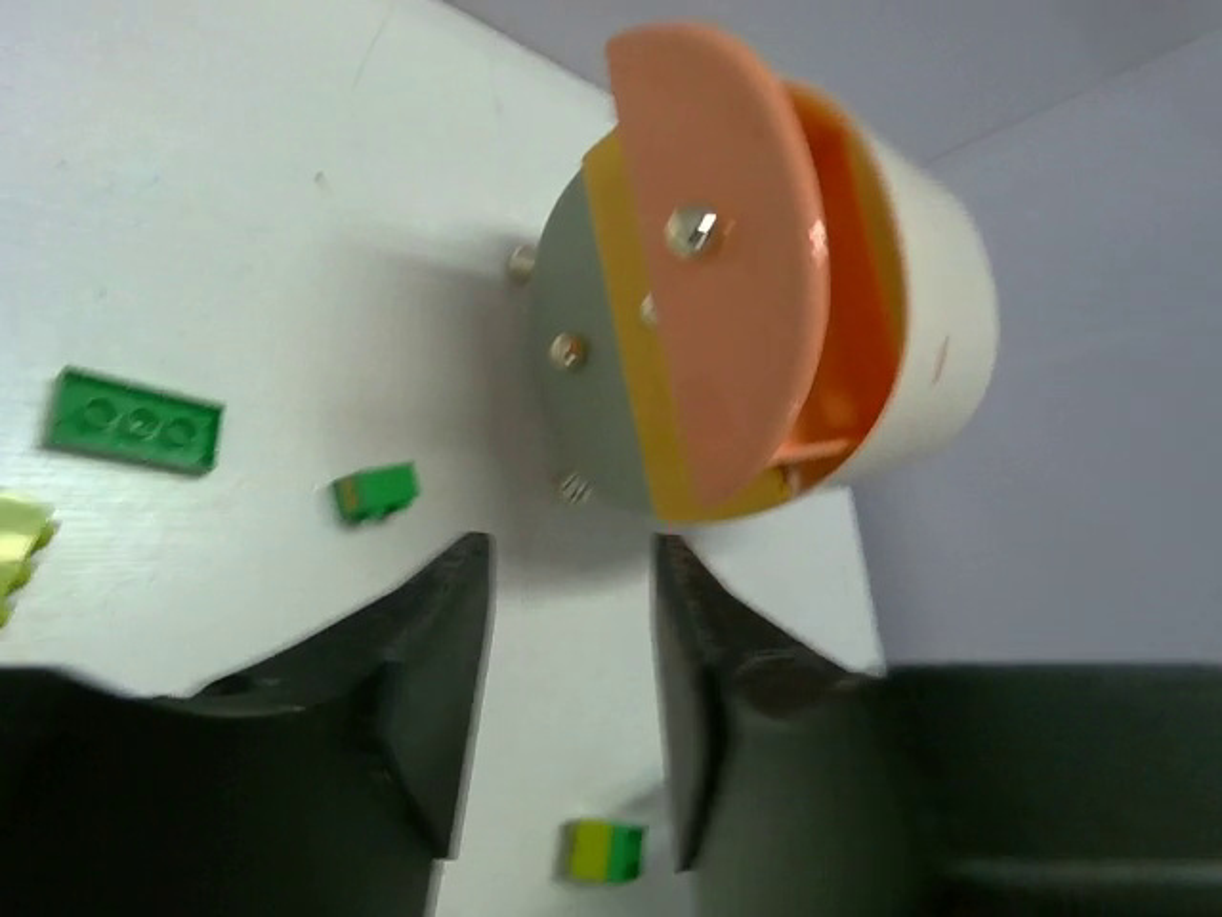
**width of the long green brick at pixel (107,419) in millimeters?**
34

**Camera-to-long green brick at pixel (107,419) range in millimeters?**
315

